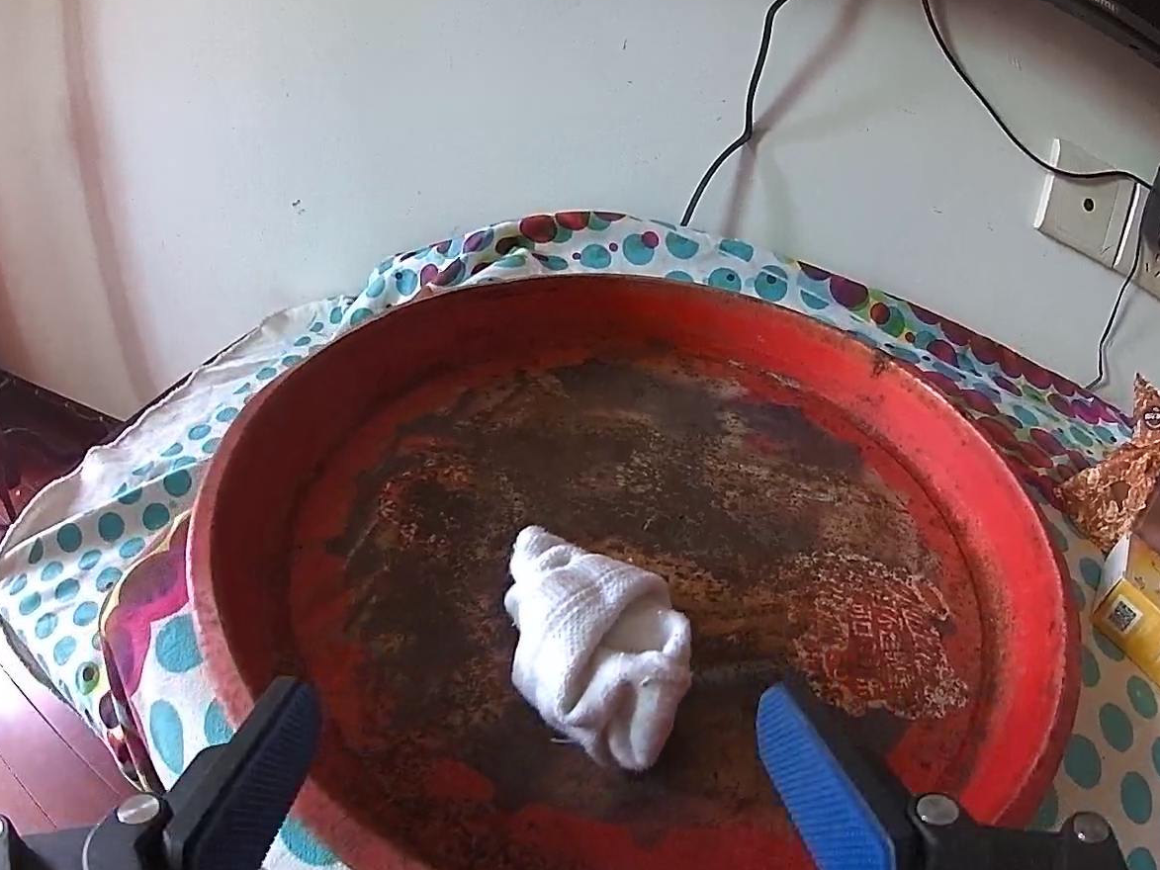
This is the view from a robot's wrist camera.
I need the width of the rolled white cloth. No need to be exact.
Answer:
5 centimetres.
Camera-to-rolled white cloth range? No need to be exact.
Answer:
15 centimetres.
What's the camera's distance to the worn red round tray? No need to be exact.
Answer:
19 centimetres.
